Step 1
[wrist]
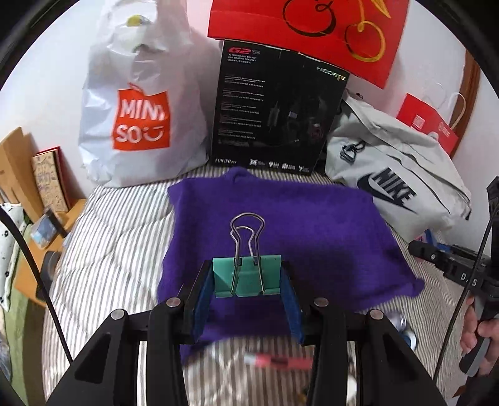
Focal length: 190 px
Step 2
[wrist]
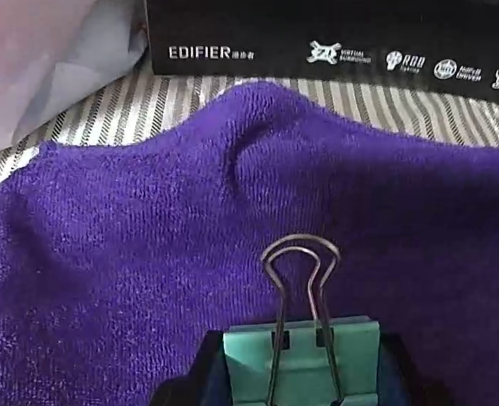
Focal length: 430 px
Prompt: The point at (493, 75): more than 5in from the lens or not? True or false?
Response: True.

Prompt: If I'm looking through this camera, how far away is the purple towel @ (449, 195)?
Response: That's 5.2in.

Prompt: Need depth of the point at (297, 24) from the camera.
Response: The camera is 6.7in from the point at (297, 24).

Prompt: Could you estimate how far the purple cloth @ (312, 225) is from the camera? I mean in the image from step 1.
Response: Its depth is about 11.2in.

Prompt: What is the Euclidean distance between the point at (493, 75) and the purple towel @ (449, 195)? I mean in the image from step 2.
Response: Looks like 3.9in.

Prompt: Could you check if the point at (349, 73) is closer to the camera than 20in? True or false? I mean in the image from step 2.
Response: True.

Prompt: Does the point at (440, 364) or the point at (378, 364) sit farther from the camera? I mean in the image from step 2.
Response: The point at (440, 364) sits farther back.

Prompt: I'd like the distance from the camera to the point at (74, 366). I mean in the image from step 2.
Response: Its depth is about 4.6in.

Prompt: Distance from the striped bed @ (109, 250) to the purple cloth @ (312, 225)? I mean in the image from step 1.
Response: Estimated: 11.7in.

